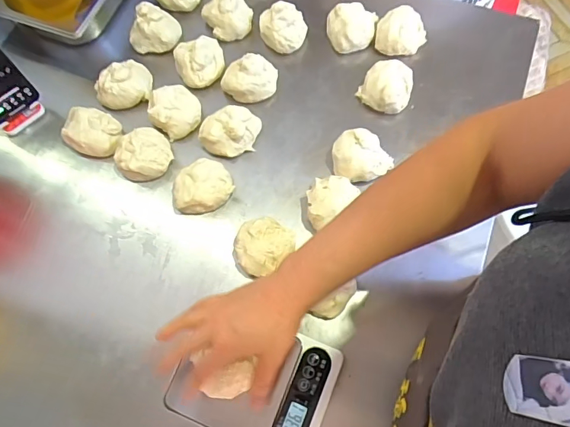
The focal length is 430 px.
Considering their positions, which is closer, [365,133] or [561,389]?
[561,389]

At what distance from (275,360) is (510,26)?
1.959ft

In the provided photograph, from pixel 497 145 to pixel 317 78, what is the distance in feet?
1.204

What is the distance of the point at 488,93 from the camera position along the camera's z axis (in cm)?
59.2

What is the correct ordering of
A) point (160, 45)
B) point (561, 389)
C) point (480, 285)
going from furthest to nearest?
1. point (160, 45)
2. point (480, 285)
3. point (561, 389)

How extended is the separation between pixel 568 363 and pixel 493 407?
0.044 m

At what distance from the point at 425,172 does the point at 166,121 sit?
37.4 centimetres

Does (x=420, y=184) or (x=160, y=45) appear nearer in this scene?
(x=420, y=184)

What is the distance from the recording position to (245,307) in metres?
0.401

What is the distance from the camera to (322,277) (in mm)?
388

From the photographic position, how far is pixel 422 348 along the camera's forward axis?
1.352 feet

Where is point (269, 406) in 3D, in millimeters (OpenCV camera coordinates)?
(-17, 210, 466)

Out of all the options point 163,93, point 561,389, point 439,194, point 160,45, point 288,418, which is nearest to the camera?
point 561,389

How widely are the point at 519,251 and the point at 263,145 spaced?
40.8 cm

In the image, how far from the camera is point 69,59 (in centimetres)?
70.5

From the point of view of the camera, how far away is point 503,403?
213mm

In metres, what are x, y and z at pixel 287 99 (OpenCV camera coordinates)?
(0.004, -0.165, 0.624)

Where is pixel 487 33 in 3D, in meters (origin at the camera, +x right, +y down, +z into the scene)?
(0.305, -0.271, 0.645)

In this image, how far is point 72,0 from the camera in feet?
2.070

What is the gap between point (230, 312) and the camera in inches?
15.97

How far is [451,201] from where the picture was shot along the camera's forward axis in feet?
1.160

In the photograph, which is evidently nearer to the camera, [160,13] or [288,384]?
[288,384]

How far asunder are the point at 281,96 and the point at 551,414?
51.9cm
